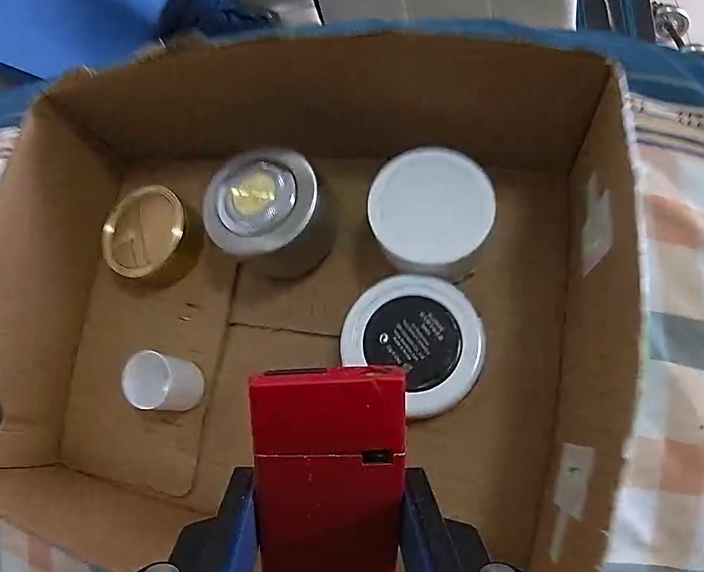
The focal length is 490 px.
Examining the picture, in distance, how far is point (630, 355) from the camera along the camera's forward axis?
15.2cm

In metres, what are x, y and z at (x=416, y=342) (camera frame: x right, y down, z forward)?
(0.032, 0.027, 0.237)

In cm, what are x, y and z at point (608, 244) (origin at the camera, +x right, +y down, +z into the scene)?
(10.9, -2.1, 19.1)

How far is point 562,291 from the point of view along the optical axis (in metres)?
0.257

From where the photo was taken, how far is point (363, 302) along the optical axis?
249mm

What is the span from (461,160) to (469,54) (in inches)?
2.35

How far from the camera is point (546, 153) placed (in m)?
0.259

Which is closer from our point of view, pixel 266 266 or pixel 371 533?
pixel 371 533

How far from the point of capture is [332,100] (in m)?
0.256

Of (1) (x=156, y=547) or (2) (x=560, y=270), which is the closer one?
(1) (x=156, y=547)

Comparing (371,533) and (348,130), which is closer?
(371,533)

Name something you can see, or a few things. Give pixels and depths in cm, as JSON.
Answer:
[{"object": "open cardboard box", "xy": [603, 258], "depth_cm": 19.5}, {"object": "black-lidded jar", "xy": [423, 332], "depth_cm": 23.8}, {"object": "red rectangular case", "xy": [325, 490], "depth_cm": 10.5}, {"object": "silver jar", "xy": [261, 203], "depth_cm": 25.3}, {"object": "gold tin", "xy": [141, 232], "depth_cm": 29.2}, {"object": "white-lidded jar", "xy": [432, 206], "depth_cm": 24.4}]

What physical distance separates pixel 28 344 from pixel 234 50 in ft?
0.725

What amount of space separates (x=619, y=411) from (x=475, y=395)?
10.6 centimetres

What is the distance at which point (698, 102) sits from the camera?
26.3cm

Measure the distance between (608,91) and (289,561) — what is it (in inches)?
8.76

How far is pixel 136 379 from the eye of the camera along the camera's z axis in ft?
0.816

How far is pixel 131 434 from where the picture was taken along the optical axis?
0.942 ft
